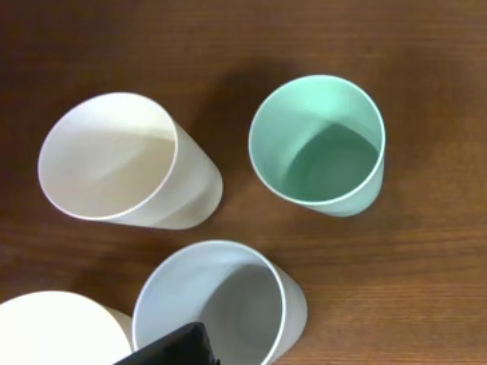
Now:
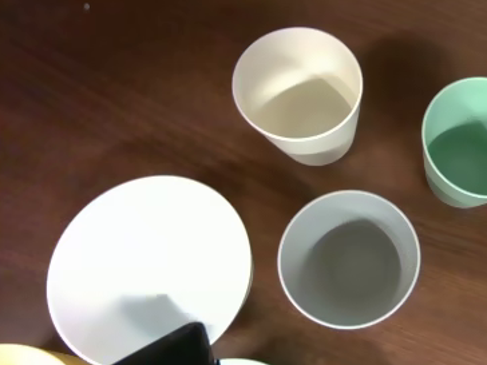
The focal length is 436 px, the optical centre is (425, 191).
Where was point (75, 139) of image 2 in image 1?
out of view
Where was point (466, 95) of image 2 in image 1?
[295, 102]
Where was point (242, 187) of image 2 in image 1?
[125, 275]
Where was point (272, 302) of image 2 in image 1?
out of view
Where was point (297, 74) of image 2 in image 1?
[129, 143]
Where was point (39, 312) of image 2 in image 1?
out of view
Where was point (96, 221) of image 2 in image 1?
out of view
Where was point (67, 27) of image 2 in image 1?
out of view
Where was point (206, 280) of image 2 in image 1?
out of view
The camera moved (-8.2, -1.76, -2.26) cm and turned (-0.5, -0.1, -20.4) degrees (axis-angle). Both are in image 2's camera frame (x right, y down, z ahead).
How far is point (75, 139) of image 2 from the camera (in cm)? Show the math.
In image 1: out of view, so can't triangulate
Depth: about 33.4 cm
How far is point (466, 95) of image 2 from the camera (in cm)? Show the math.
In image 1: (295, 102)
Lens distortion: small
Without the rotation = (295, 102) rotated by (0.5, 0.1, 20.4) degrees = (335, 58)
Disparity in x = 335 - 466 = -131 px
Pixels from centre = 335 - 425 = -90 px
Depth = (focal length * move right - pixels from centre * move ahead) / disparity = (436 * (-8.2) - (-90) * (-2.26)) / (-131) = (-3575.2 - 203.4) / (-131) = -3778.6 / (-131) = 28.8 cm
